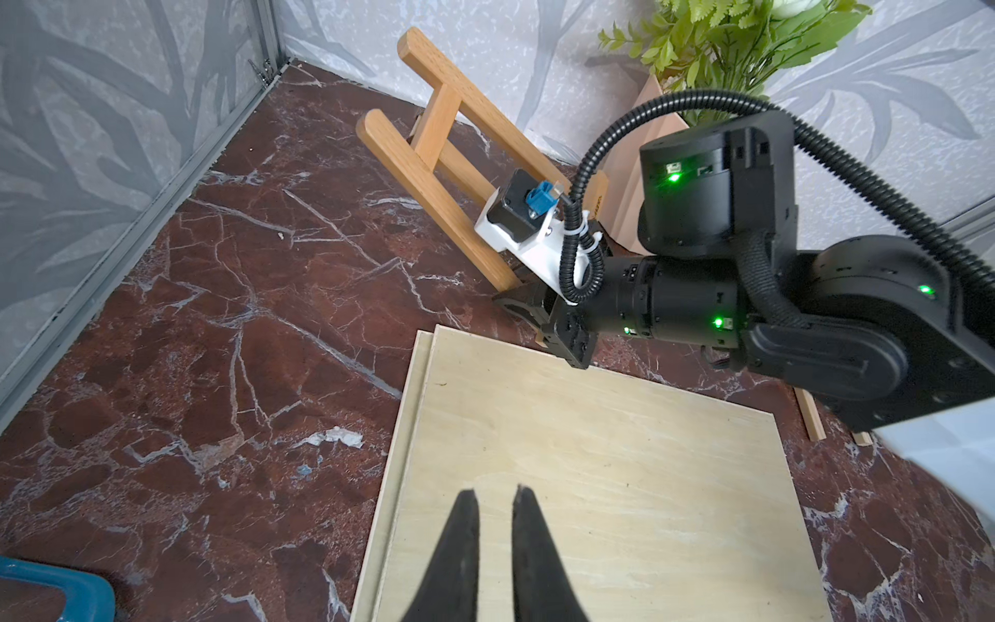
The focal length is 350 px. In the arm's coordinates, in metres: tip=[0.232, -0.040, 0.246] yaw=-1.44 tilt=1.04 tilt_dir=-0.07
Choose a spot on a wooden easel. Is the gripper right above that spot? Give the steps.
Wooden easel: pixel (412, 160)
Spot straight below the gripper: (407, 524)
Gap right in the picture ≈ -0.038 m
Gap up in the picture ≈ 0.210 m
Picture right, in the arm's axes = (cos(yaw), sin(yaw)) = (cos(-1.44), sin(-1.44)) = (0.130, -0.991)
Picture up, in the arm's axes = (-sin(yaw), cos(yaw)) = (0.991, 0.130)
Move = gap right × picture right + gap up × picture up = -0.038 × (0.130, -0.991) + 0.210 × (0.991, 0.130) = (0.203, 0.065) m
Goal = tip + move = (0.232, -0.040) + (0.203, 0.065) = (0.435, 0.025) m
Length of the move = √(0.203² + 0.065²) = 0.213 m
Lined up (within 0.02 m)? 0.213 ≥ 0.02, so no
